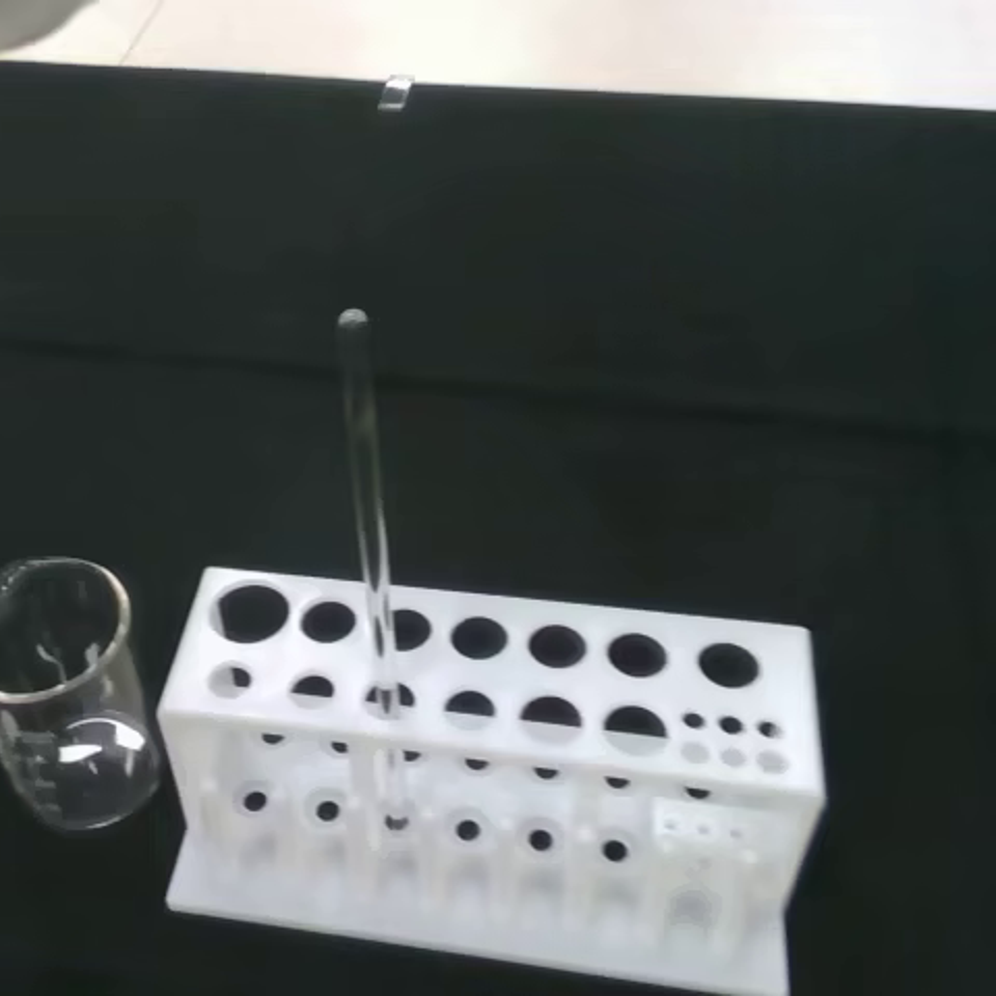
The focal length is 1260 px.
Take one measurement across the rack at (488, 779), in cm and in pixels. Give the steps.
Actual span: about 22.7 cm
Opposite edges: (163, 736), (818, 817)
Apparent span = sqrt((818 - 163)^2 + (817 - 736)^2) = 660 px
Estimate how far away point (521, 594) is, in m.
0.599
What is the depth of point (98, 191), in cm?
87.4
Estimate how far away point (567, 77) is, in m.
1.801
